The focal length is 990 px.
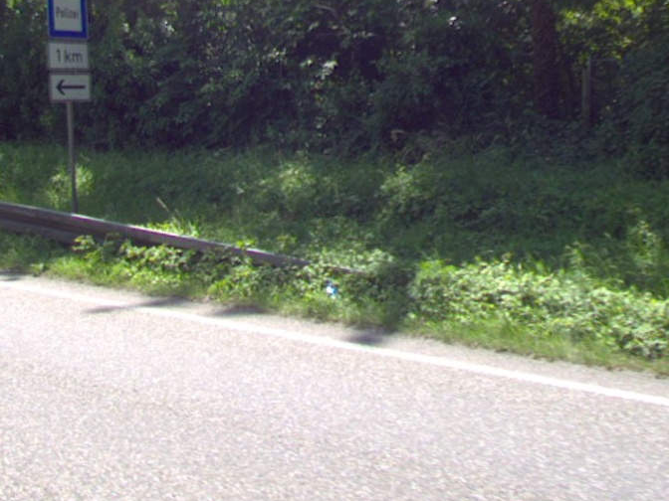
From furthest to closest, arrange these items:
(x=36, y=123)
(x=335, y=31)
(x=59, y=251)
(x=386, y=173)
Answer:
(x=36, y=123) > (x=335, y=31) > (x=386, y=173) > (x=59, y=251)

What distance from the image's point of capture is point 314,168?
1278 centimetres

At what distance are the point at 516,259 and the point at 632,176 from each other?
2.38m

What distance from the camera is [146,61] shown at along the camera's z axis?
52.0 feet

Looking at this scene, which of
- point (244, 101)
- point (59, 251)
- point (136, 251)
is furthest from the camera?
point (244, 101)

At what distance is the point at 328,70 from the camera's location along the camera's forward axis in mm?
15001

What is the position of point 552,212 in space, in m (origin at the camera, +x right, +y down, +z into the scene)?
(2.13, -0.39, 10.13)

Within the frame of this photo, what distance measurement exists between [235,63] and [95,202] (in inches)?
134

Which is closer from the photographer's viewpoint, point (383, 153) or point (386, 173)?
point (386, 173)

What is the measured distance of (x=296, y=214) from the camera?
1196cm

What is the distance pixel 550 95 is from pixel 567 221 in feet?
18.7

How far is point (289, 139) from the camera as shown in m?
14.7

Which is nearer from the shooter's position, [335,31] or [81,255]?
[81,255]

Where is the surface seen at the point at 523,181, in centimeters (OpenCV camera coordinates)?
(196, -73, 1069)

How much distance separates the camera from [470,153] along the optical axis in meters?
13.0

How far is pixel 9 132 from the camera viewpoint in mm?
18886

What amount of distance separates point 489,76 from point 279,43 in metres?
4.08

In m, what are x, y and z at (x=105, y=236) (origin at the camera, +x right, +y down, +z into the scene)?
(-2.29, -0.13, 9.75)

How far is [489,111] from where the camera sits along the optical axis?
13.0m

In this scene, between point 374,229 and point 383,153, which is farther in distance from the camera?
point 383,153

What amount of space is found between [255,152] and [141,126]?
2.95 m

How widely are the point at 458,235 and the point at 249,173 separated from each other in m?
3.64

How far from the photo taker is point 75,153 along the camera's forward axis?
17197 millimetres
